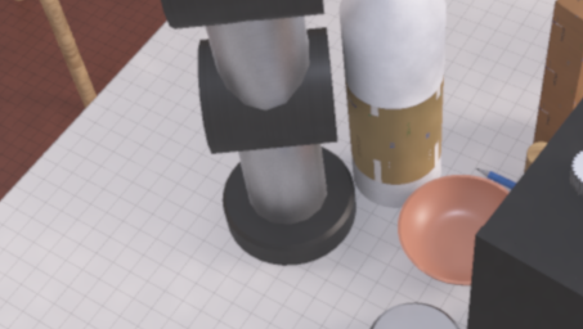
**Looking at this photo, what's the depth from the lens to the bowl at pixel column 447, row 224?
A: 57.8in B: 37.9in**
B

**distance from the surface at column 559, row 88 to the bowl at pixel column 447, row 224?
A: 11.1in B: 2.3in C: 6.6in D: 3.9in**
C

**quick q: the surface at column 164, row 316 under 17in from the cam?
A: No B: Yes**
A

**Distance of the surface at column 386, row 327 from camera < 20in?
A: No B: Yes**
A

